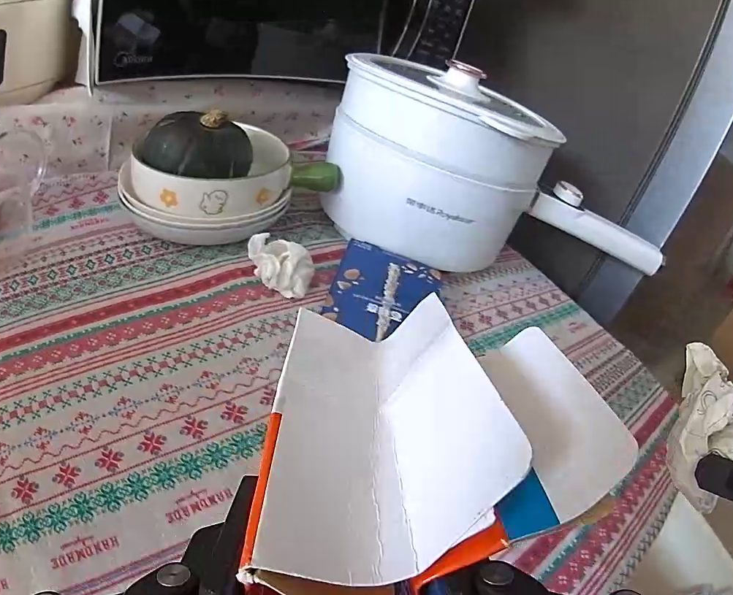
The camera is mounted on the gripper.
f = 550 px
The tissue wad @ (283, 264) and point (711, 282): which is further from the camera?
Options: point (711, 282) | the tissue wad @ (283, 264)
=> point (711, 282)
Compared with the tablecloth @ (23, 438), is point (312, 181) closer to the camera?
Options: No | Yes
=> No
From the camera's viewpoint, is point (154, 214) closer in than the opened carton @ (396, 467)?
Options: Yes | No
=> No
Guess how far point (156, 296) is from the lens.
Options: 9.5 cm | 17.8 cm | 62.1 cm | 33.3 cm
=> 33.3 cm
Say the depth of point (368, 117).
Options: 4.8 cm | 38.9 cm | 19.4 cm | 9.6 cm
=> 38.9 cm
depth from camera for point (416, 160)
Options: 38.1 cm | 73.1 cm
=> 38.1 cm
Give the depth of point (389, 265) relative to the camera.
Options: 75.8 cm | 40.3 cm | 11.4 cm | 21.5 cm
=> 40.3 cm
